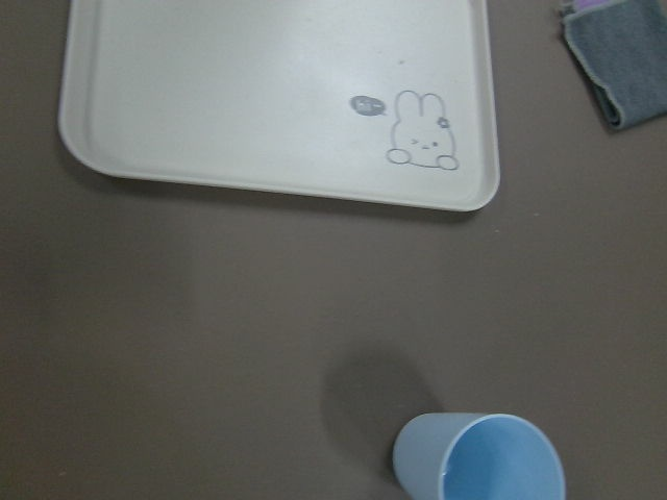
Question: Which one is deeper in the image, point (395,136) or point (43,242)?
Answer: point (395,136)

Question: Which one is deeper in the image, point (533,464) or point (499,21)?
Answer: point (499,21)

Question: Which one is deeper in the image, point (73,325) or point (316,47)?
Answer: point (316,47)

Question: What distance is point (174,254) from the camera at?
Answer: 308 mm

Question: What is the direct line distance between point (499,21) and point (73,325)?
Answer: 409 mm

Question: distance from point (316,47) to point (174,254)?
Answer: 187 mm

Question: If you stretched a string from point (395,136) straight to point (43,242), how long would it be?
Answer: 248 mm

